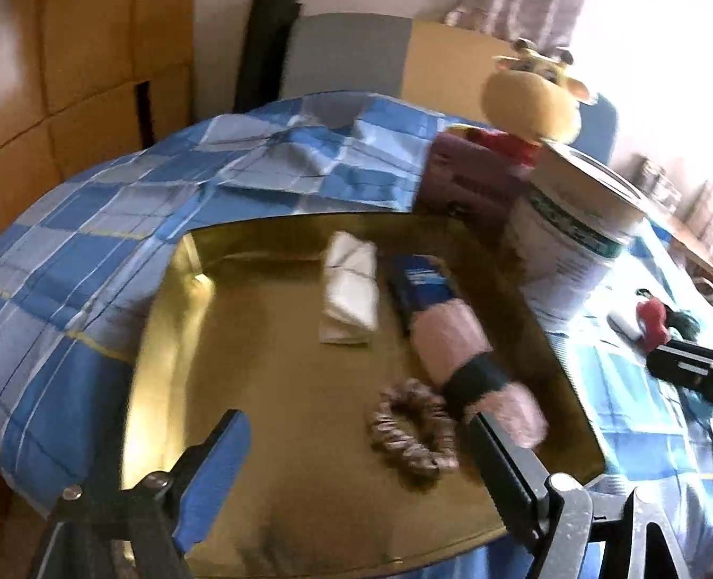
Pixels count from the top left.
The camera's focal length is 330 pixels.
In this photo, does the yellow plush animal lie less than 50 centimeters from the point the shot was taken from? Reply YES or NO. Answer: YES
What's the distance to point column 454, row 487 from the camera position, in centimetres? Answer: ~17.5 centimeters
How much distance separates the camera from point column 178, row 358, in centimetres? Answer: ~22.7 centimeters
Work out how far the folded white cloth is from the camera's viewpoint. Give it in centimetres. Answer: ~24.9 centimeters
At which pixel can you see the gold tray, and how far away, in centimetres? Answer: column 276, row 483, 16.9 centimeters
